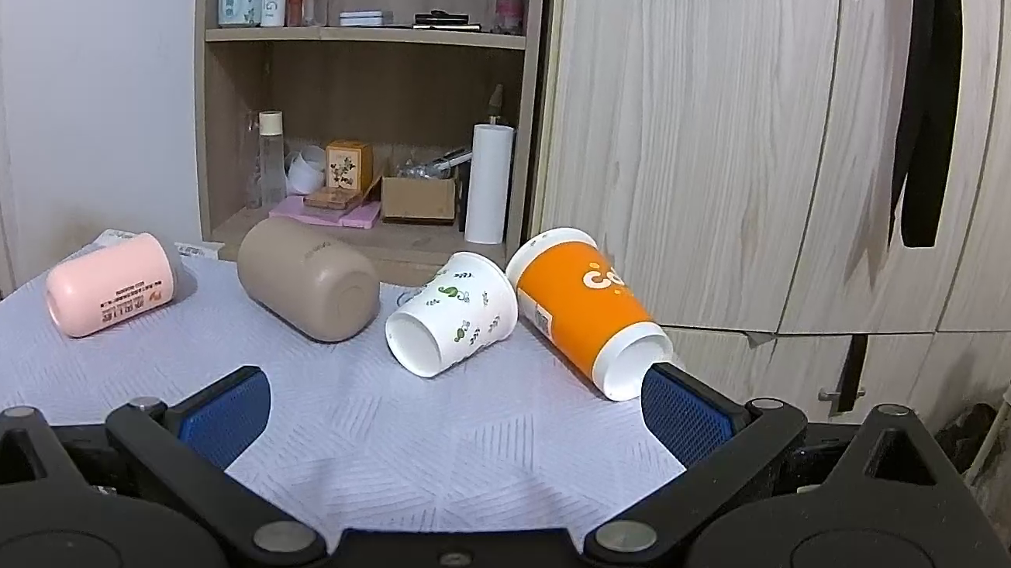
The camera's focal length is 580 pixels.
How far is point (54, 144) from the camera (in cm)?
120.9
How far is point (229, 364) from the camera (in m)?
0.390
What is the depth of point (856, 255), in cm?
70.8
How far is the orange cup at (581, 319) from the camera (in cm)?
42.9
